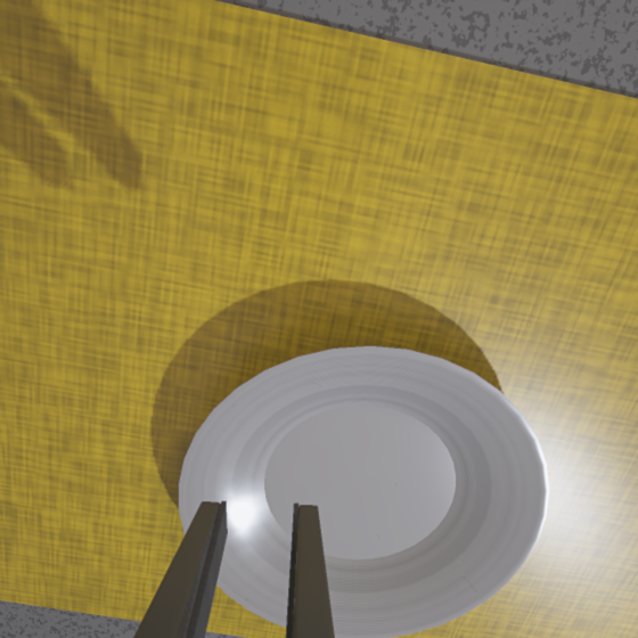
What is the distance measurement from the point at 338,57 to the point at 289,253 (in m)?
0.065

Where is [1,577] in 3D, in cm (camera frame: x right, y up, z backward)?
(-15.5, -12.6, -22.9)

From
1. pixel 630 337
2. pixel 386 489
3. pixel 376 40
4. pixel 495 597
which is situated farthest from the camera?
pixel 495 597

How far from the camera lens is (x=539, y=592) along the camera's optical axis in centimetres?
22.9

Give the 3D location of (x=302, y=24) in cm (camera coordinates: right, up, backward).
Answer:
(-0.5, 9.0, -14.4)

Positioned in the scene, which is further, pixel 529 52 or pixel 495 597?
pixel 495 597

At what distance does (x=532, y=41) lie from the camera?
5.78 inches

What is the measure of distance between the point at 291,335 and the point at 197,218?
0.055 m

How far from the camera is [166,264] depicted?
172 millimetres

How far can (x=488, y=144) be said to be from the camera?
0.156m

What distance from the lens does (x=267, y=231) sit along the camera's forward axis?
6.58 inches

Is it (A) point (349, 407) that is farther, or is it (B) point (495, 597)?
(B) point (495, 597)

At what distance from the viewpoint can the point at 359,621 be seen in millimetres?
214

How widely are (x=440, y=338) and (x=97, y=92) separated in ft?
0.479

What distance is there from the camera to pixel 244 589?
0.206 metres

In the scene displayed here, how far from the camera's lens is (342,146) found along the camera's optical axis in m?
0.157

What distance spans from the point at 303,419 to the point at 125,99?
13.1 centimetres
